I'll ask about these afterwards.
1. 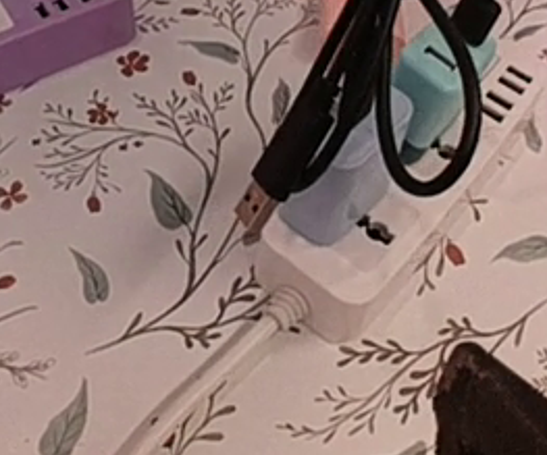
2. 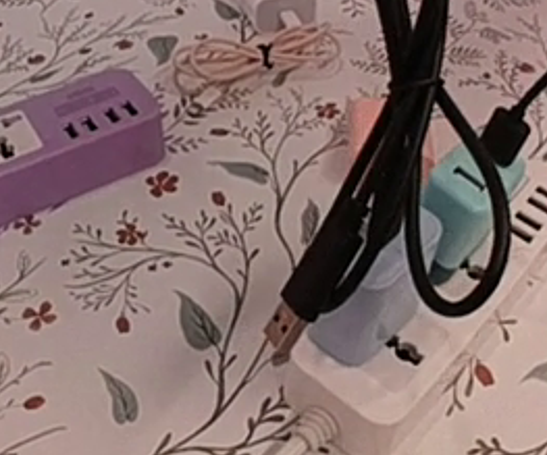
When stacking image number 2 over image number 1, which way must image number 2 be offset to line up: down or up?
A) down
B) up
B) up
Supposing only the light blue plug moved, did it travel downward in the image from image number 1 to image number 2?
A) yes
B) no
A) yes
